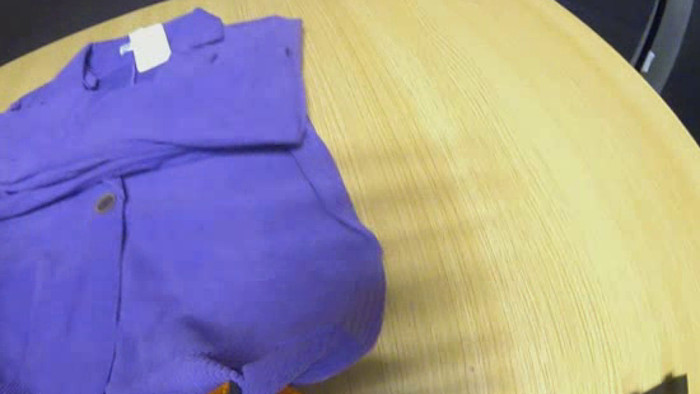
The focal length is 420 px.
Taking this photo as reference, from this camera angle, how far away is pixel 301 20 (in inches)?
16.88

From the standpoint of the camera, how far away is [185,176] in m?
0.303

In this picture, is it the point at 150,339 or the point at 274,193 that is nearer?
the point at 150,339

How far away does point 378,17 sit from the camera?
0.455m

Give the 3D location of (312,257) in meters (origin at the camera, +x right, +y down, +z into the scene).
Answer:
(-0.024, 0.045, 0.263)

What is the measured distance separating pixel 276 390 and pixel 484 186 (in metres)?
0.231

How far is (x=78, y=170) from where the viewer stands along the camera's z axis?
0.287 metres

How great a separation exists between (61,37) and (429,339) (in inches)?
28.02

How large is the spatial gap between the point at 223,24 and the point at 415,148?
30.1cm

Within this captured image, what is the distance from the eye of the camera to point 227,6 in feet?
1.626

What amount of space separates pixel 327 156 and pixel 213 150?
0.305ft

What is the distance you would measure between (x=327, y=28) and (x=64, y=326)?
0.435 meters

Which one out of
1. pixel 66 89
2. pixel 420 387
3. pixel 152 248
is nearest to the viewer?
pixel 420 387

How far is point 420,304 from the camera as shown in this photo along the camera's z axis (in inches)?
9.89

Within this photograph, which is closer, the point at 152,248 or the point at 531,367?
the point at 531,367

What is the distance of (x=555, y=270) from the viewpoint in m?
0.262

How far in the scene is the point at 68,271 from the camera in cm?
24.4

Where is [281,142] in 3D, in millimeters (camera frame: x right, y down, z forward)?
(-50, -46, 302)

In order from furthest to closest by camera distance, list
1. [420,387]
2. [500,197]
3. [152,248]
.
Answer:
[500,197] → [152,248] → [420,387]

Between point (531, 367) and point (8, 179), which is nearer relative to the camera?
point (531, 367)

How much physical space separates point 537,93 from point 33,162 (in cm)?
49.0

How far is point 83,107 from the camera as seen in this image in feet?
1.175

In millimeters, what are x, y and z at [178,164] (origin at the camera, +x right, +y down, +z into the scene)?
(-137, -31, 309)
